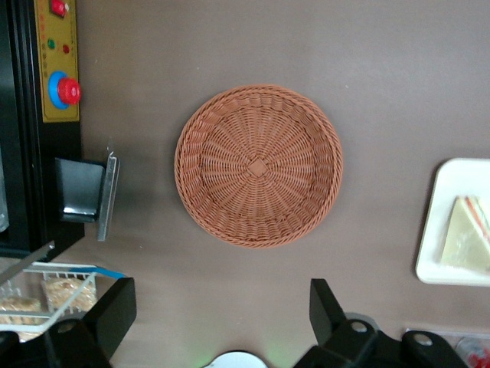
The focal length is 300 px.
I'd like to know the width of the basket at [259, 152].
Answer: The physical width of the basket at [259, 152] comes out to 29.0cm.
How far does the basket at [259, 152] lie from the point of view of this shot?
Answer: Judging by eye, the basket at [259, 152] is 54.8cm from the camera.
